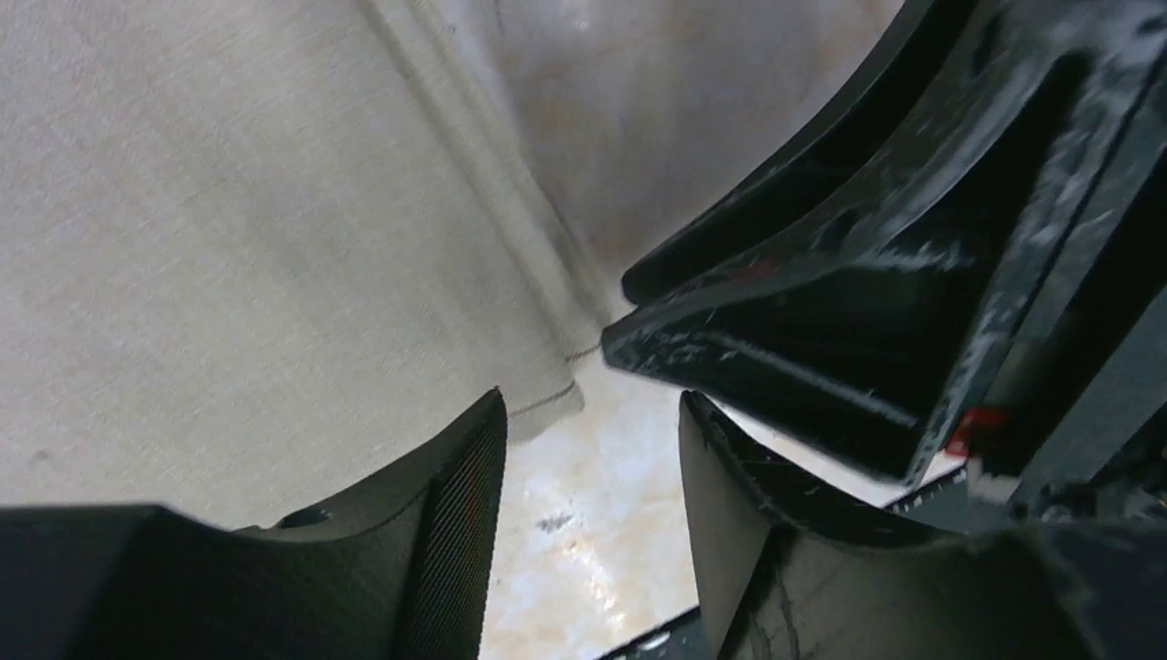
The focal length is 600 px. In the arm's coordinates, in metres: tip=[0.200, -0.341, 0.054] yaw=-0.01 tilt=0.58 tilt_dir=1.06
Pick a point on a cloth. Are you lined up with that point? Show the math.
Cloth: at (293, 264)
Going straight down, the gripper lands at: (554, 348)
Gap right in the picture ≈ -0.069 m
Gap up in the picture ≈ 0.032 m
Picture right, in the arm's axes = (cos(yaw), sin(yaw)) = (cos(-0.01), sin(-0.01)) = (1.000, -0.010)
Picture up, in the arm's axes = (-sin(yaw), cos(yaw)) = (0.010, 1.000)
Move = gap right × picture right + gap up × picture up = -0.069 × (1.000, -0.010) + 0.032 × (0.010, 1.000) = (-0.069, 0.033) m
Goal = tip + move = (0.200, -0.341) + (-0.069, 0.033) = (0.131, -0.308) m
Length of the move = √((-0.069)² + 0.033²) = 0.076 m
Lined up (within 0.02 m)? 0.076 ≥ 0.02, so no
